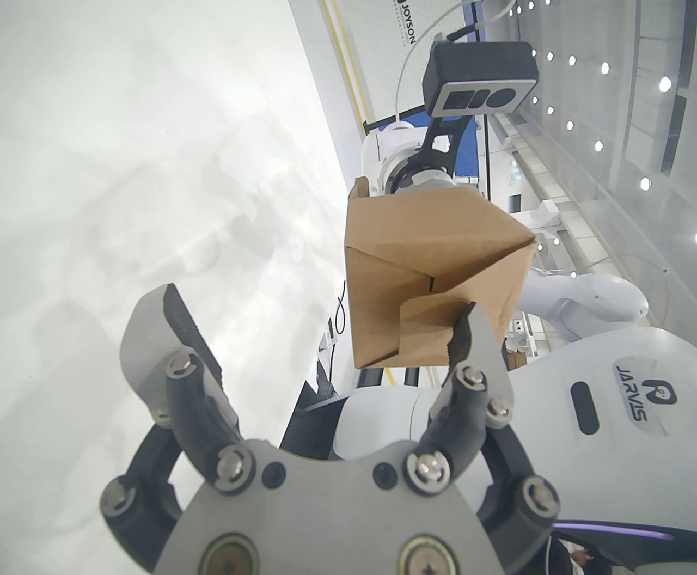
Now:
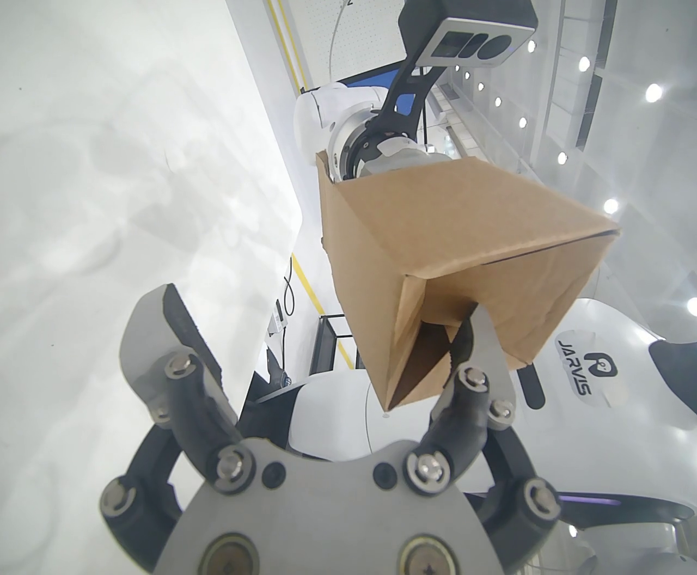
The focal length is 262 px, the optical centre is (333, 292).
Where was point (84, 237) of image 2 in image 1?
[198, 241]
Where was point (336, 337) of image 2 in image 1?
hidden
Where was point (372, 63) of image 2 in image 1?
hidden
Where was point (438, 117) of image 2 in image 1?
[503, 143]
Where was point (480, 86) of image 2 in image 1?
[550, 110]
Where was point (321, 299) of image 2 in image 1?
hidden
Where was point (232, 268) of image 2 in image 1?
[297, 277]
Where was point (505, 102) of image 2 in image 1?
[577, 125]
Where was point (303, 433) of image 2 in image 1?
[347, 440]
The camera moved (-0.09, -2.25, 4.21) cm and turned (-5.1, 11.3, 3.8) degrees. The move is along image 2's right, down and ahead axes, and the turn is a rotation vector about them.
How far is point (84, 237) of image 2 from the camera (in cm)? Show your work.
In image 1: (198, 241)
Lens distortion: too large to triangulate
Estimated depth ≈ 20.4 cm
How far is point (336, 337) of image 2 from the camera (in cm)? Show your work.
In image 1: hidden, so can't triangulate
Estimated depth ≈ 251.1 cm
